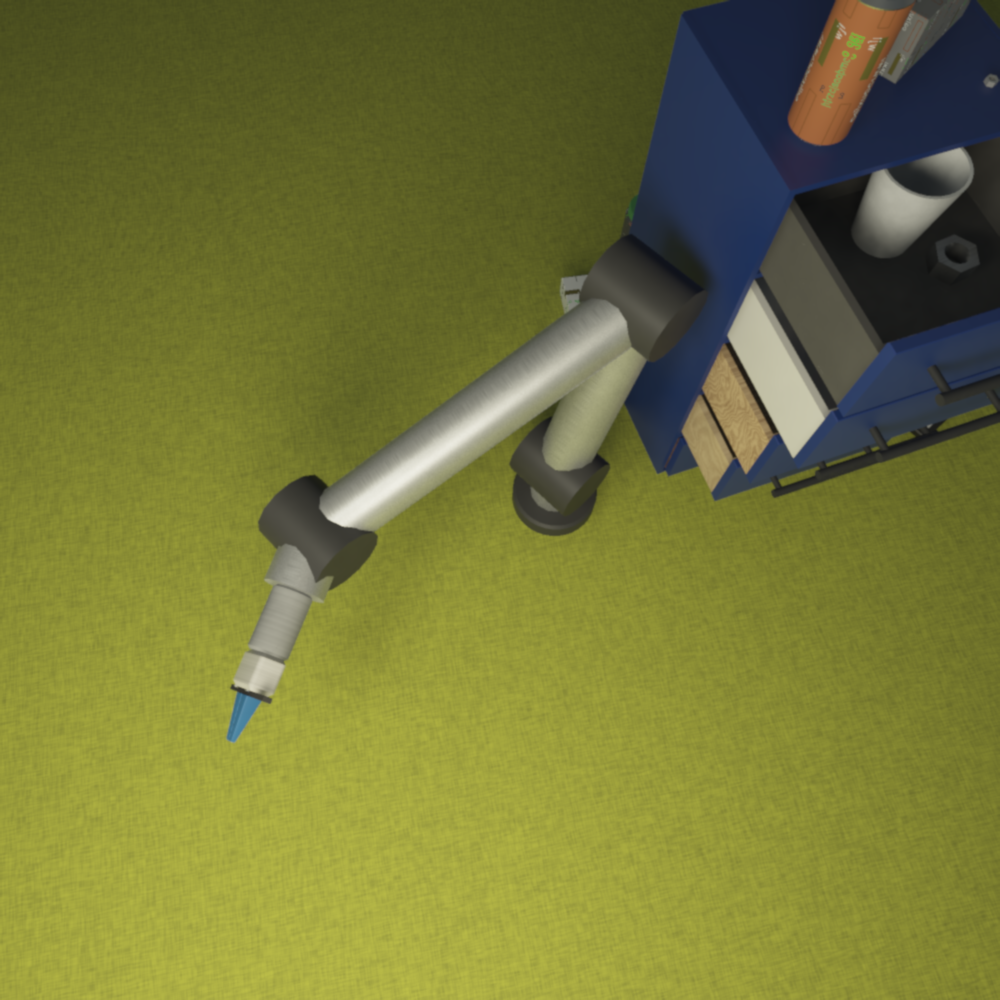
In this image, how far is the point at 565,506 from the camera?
1076 millimetres

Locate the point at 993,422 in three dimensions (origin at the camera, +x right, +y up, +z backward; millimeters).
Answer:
(480, 75, -816)

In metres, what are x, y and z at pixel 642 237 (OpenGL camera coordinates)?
(0.173, 0.319, -1.021)

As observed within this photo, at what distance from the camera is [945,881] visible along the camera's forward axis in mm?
1032

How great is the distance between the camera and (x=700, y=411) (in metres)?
1.047

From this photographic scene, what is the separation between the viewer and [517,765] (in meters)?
1.074

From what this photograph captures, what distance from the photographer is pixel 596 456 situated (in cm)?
108.5

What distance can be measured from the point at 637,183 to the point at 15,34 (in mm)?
1179

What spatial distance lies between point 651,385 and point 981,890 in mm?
751

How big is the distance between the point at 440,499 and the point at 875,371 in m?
0.667

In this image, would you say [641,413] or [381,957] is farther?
[641,413]

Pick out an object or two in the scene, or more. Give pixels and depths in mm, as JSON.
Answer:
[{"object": "cup", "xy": [905, 210], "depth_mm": 745}]

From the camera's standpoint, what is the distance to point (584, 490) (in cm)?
108.9

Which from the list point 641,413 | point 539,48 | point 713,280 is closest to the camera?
point 713,280

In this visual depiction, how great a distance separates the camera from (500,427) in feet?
2.915

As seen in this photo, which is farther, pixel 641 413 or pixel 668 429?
pixel 641 413

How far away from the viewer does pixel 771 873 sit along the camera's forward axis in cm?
103.2

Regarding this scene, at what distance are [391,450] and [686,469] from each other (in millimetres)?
503
